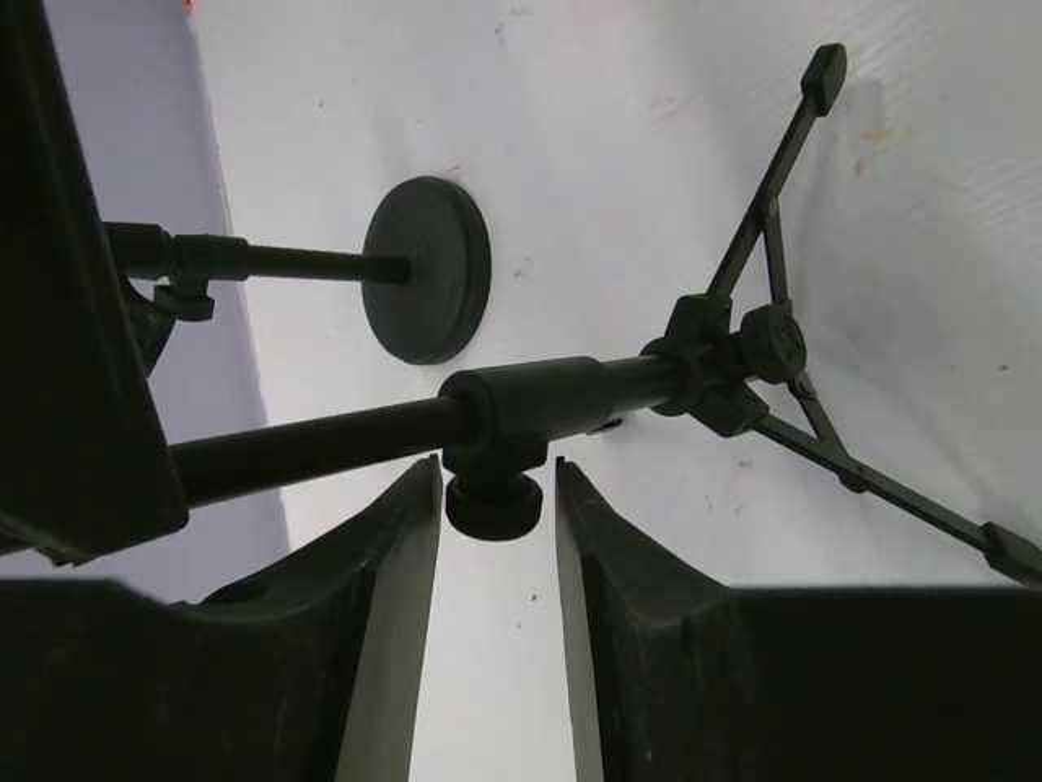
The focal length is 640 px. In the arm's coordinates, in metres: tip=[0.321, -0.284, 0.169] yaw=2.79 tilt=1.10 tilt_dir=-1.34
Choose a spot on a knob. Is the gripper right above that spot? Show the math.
Knob: pixel (492, 509)
Where the gripper would land: (785, 435)
Gap right in the picture ≈ 0.013 m, ignoring height (the point only appears left of the landing spot because of the viewpoint)
Gap up in the picture ≈ -0.004 m
Picture right, in the arm's axes = (cos(yaw), sin(yaw)) = (cos(2.79), sin(2.79)) = (-0.939, 0.344)
Picture up, in the arm's axes = (-sin(yaw), cos(yaw)) = (-0.344, -0.939)
Move = gap right × picture right + gap up × picture up = 0.013 × (-0.939, 0.344) + (-0.004) × (-0.344, -0.939) = (-0.011, 0.008) m
Target = tip + move = (0.321, -0.284) + (-0.011, 0.008) = (0.310, -0.276) m
Length of the move = √((-0.011)² + 0.008²) = 0.014 m
Lined up (within 0.02 m)? 0.014 < 0.02, so yes
